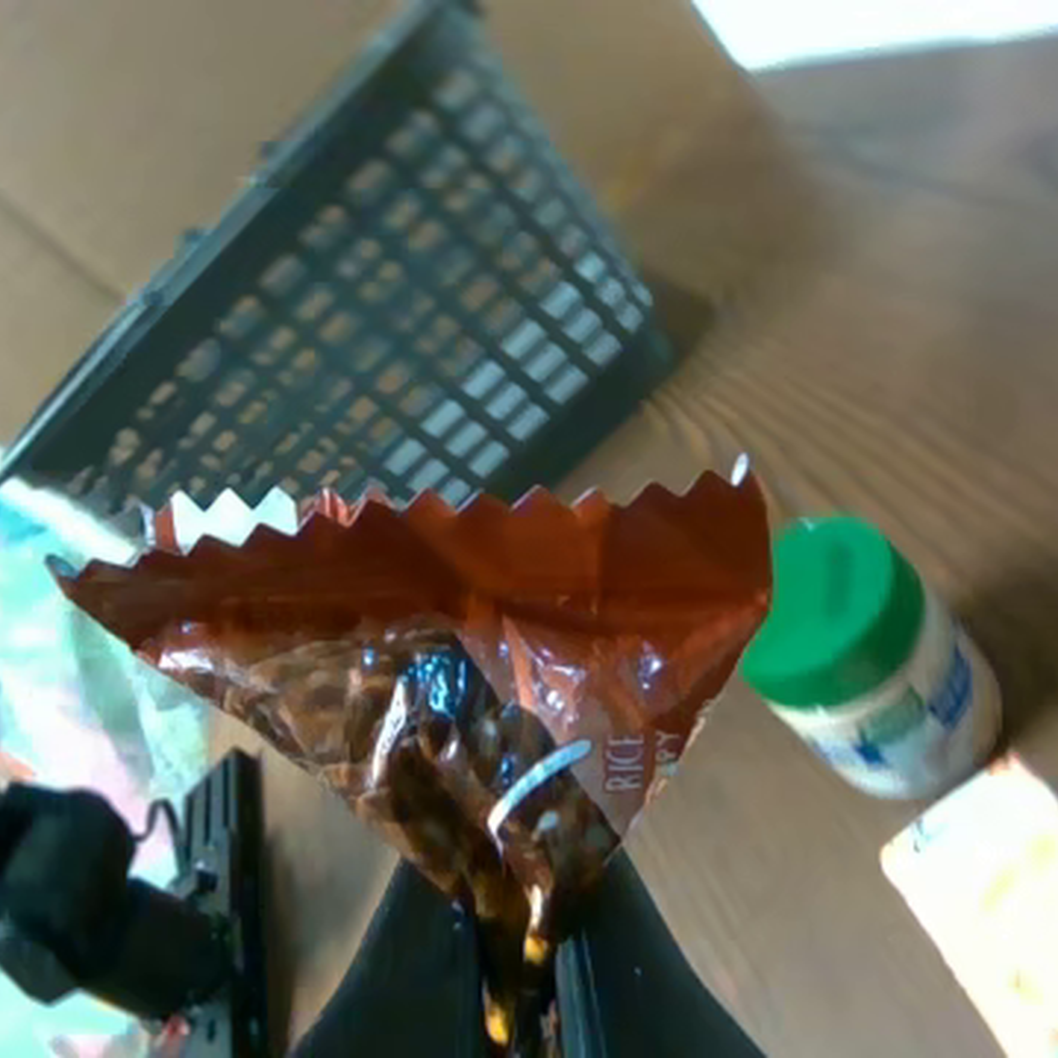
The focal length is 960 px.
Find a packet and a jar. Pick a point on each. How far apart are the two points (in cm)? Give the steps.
Packet: at (474, 650), depth ≈ 8.6 cm
Jar: at (865, 665), depth ≈ 29.3 cm
Gap across the image ≈ 12.0 cm
Depth gap = 29.3 - 8.6 = 20.7 cm
Straight-line distance = √(gap across the image² + depth gap²) = √(12.0² + 20.7²) = 23.9 cm
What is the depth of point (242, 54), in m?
0.847
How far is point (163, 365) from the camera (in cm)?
54.8
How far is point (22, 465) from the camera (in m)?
0.553
